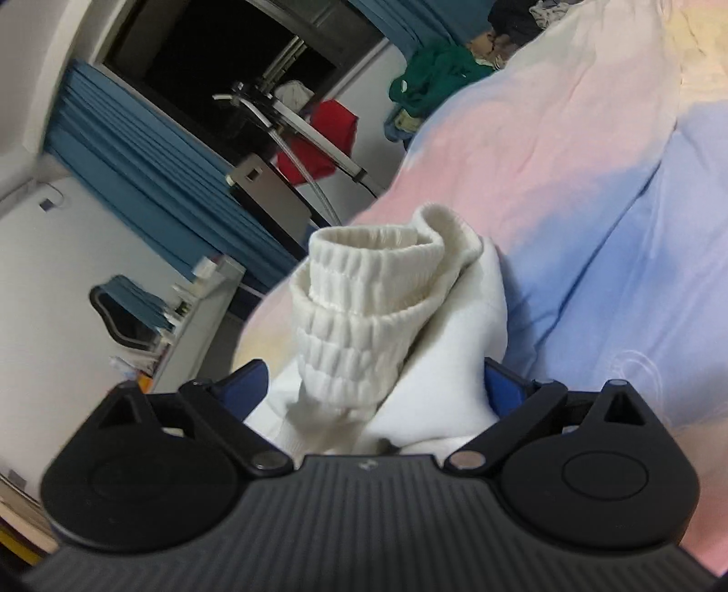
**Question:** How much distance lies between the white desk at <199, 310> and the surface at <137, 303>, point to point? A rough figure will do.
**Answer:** roughly 0.6m

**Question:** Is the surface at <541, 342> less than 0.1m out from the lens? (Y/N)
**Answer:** N

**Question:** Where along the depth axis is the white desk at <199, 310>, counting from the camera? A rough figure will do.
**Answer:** roughly 1.6m

